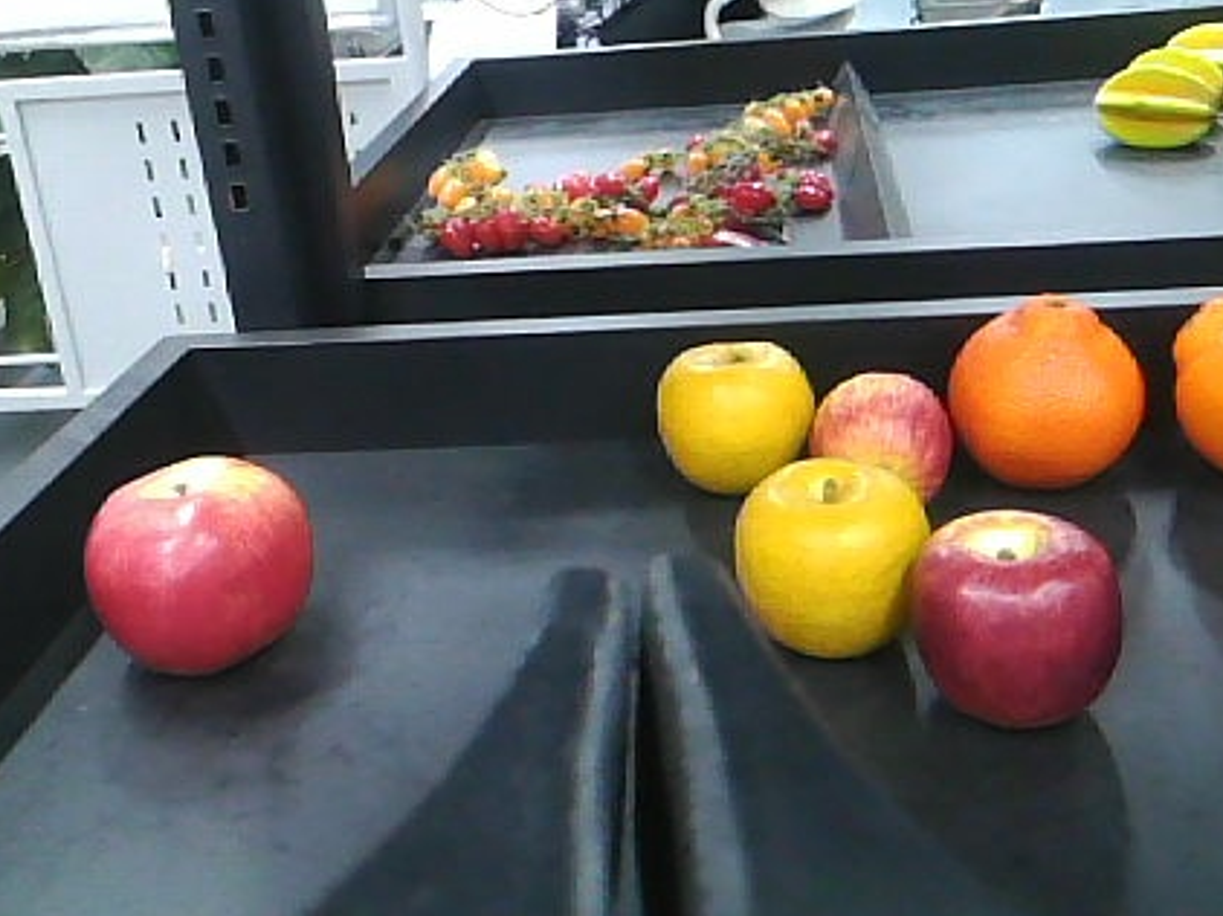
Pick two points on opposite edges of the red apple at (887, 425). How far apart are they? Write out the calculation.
True size ≈ 6.8 cm
Opposite edges: (824, 400), (952, 452)
Size in pixels = √((952 - 824)² + (452 - 400)²) = 138 px
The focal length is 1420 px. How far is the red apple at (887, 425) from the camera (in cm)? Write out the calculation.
Distance = focal length · true size / size in pixels = 1420 · 6.8 / 138 = 70.0 cm
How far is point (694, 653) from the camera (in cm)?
9.7
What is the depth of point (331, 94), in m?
0.87
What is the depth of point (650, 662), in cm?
9.6
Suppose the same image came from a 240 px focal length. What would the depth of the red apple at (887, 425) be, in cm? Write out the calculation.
Distance = focal length · true size / size in pixels = 240 · 6.8 / 138 = 11.8 cm
